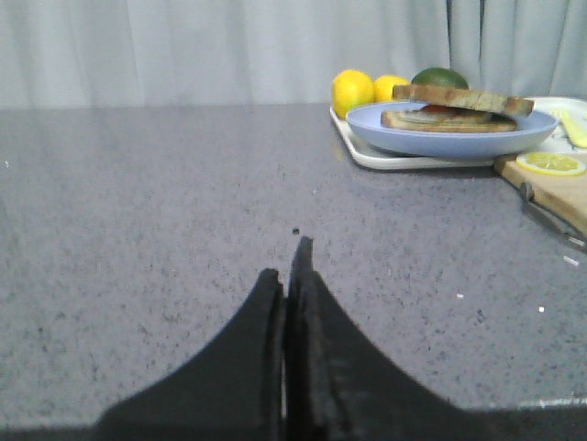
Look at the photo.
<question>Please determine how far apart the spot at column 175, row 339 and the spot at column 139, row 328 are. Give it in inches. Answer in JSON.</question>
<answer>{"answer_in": 0.9}</answer>
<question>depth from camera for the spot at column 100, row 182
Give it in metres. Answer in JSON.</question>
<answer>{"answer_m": 0.449}</answer>
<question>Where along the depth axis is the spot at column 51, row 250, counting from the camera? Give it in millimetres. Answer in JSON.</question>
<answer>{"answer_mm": 328}</answer>
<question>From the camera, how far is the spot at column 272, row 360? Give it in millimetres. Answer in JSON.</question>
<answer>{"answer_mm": 83}</answer>
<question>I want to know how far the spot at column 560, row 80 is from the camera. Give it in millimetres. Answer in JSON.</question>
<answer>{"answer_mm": 799}</answer>
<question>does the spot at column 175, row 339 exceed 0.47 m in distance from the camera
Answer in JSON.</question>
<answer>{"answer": false}</answer>
